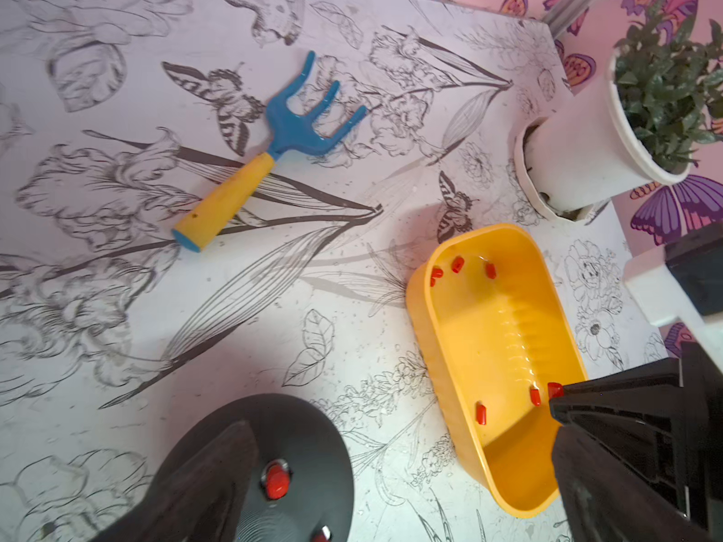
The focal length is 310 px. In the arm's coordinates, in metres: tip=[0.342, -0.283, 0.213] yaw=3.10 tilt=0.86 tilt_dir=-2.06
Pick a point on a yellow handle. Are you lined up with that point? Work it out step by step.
Yellow handle: at (227, 201)
Going straight down, the gripper lands at: (299, 392)
Offset right in the picture ≈ -0.074 m
Offset up in the picture ≈ 0.145 m
Picture right, in the arm's axes = (cos(yaw), sin(yaw)) = (cos(3.10), sin(3.10)) = (-0.999, 0.042)
Picture up, in the arm's axes = (-sin(yaw), cos(yaw)) = (-0.042, -0.999)
Move = offset right × picture right + offset up × picture up = -0.074 × (-0.999, 0.042) + 0.145 × (-0.042, -0.999) = (0.068, -0.148) m
Target = tip + move = (0.342, -0.283) + (0.068, -0.148) = (0.410, -0.431) m
Length of the move = √(0.068² + (-0.148)²) = 0.163 m
Lined up (within 0.02 m)? 0.163 ≥ 0.02, so no
